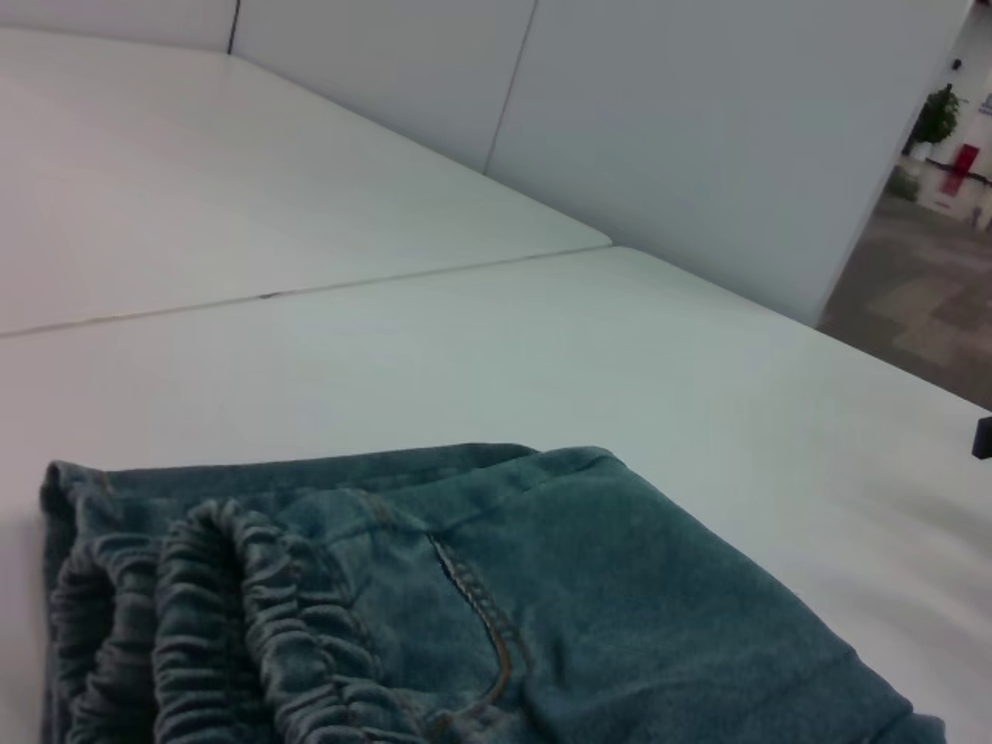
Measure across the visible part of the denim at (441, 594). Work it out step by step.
True size ≈ 26.6 cm
Endpoints: (48, 594), (791, 594)
Size in the image = 791 - 48 = 743 px
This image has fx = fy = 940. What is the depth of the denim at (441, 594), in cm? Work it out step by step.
Depth = focal length × true size / size in the image = 940 × 26.6 / 743 = 33.7 cm
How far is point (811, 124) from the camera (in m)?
0.856
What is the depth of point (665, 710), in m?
0.312
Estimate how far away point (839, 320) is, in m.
3.538
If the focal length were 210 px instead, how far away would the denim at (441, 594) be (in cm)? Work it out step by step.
Depth = focal length × true size / size in the image = 210 × 26.6 / 743 = 7.5 cm
